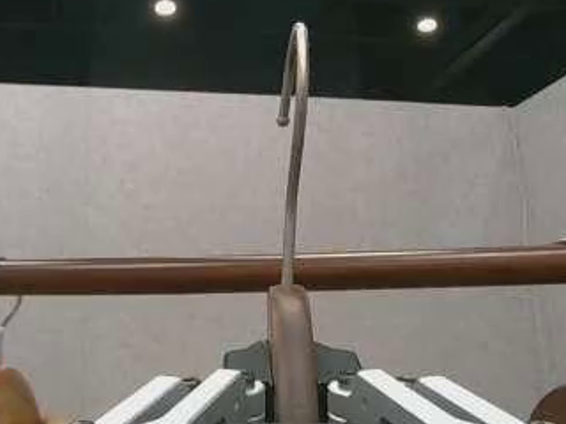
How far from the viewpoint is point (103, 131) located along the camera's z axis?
2.10 meters

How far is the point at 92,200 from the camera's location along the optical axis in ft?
6.87

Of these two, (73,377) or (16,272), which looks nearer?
(16,272)

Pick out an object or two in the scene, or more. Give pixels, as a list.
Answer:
- horizontal rod [439,265]
- wooden hanger [294,341]

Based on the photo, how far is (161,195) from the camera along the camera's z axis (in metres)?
2.15

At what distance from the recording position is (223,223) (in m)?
2.19

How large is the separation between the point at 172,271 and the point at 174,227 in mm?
1712

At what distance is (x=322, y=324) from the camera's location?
1.90 metres

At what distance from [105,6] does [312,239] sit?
2.42 metres

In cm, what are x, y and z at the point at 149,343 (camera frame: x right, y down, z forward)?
(-38.6, 38.0, 199.5)

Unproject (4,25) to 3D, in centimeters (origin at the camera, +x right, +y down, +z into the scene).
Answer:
(-149.2, -100.2, 363.1)

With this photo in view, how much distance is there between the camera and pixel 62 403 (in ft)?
6.31

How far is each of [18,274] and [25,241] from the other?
5.382 feet

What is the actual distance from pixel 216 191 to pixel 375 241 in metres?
0.53

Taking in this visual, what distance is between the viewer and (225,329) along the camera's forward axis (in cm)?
206.0

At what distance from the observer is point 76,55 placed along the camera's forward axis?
3744 millimetres

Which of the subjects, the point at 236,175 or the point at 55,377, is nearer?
the point at 55,377
